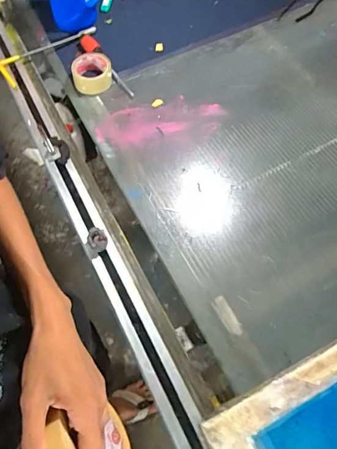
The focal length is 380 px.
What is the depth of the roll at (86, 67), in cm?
92.7
